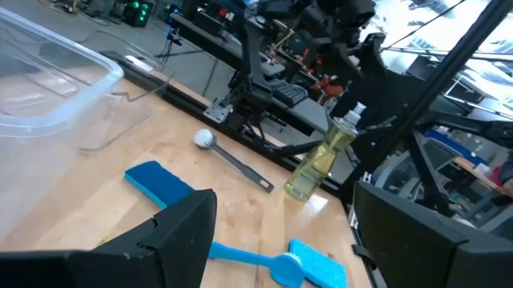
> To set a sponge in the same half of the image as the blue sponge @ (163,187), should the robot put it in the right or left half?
left
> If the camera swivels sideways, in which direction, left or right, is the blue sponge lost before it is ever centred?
right
